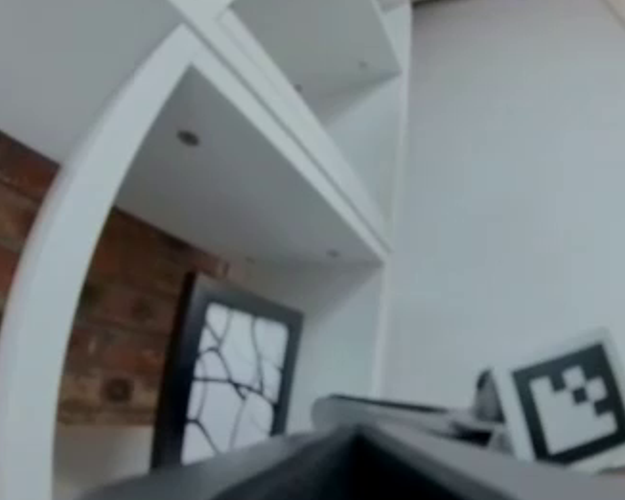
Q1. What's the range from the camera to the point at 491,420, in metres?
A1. Measured from the camera, the point at 491,420 is 0.112m away.

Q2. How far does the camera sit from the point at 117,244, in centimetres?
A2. The camera is separated from the point at 117,244 by 36.0cm.

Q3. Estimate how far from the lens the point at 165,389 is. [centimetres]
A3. Looking through the camera, the point at 165,389 is about 14.9cm away.

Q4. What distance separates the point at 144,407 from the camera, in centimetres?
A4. In this image, the depth of the point at 144,407 is roughly 35.8cm.

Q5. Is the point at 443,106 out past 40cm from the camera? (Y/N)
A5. Y

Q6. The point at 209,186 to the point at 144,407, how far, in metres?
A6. The estimated distance from the point at 144,407 to the point at 209,186 is 0.343m.

